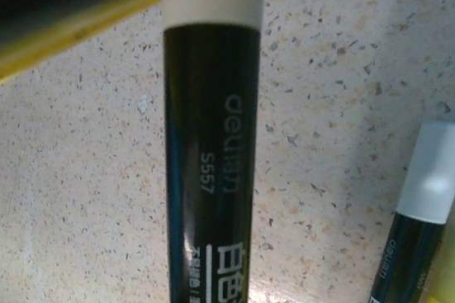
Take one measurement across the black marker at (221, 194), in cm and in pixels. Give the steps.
Real size ~ 1.5 cm
Opposite edges: (167, 194), (253, 194)
Apparent size = 253 - 167 = 86 px
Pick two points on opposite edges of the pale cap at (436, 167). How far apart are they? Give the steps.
Real size ~ 3.1 cm
Opposite edges: (420, 221), (450, 122)
Apparent size = sqrt((450 - 420)**2 + (221 - 122)**2) = 103 px
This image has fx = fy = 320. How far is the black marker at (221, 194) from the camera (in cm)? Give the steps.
Depth = focal length * real size / apparent size = 320 * 1.5 / 86 = 5.6 cm
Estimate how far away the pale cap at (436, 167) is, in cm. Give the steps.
Depth = focal length * real size / apparent size = 320 * 3.1 / 103 = 9.6 cm
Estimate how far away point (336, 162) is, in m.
0.130
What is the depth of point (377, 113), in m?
0.120
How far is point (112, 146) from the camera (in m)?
0.207
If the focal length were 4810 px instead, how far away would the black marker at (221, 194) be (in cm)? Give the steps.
Depth = focal length * real size / apparent size = 4810 * 1.5 / 86 = 83.9 cm
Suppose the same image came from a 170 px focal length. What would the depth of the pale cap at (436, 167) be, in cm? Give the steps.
Depth = focal length * real size / apparent size = 170 * 3.1 / 103 = 5.1 cm
